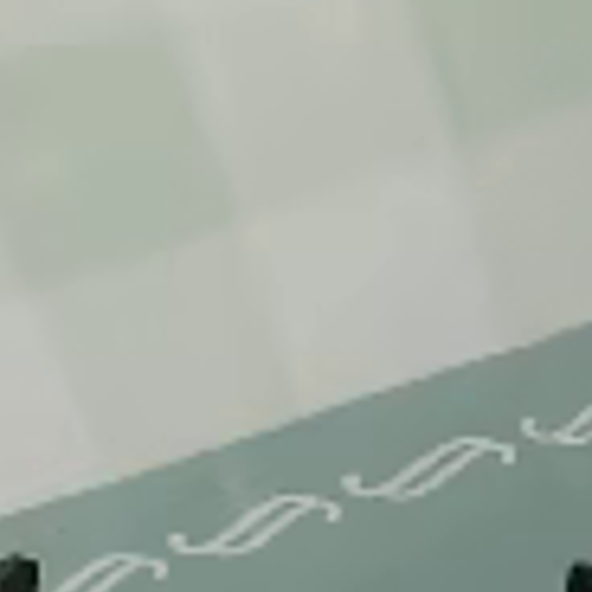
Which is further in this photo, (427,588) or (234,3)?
(427,588)

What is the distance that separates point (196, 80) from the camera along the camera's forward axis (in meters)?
0.263

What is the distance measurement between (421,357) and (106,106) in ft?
0.239

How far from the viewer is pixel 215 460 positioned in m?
0.288

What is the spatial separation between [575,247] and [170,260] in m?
0.073

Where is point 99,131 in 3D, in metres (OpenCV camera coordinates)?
(-0.033, -0.028, 0.265)

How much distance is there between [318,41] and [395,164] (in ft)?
0.083

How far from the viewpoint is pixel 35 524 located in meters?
0.290

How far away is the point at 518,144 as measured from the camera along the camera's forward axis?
0.271m

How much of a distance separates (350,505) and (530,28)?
0.095 metres

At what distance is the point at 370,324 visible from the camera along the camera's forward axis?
0.922 ft

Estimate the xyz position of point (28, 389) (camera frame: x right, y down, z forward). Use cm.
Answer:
(-4.8, 1.7, 28.0)

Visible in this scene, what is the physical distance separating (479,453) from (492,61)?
0.075 m

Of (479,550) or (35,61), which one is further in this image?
(479,550)

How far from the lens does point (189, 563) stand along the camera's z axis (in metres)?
0.295

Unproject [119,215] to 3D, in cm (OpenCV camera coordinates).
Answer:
(-3.1, -1.4, 27.0)

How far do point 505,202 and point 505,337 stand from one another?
1.02 inches

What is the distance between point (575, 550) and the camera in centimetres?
30.0

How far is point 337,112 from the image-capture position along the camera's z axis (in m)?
0.266

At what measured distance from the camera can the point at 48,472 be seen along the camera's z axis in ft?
0.939
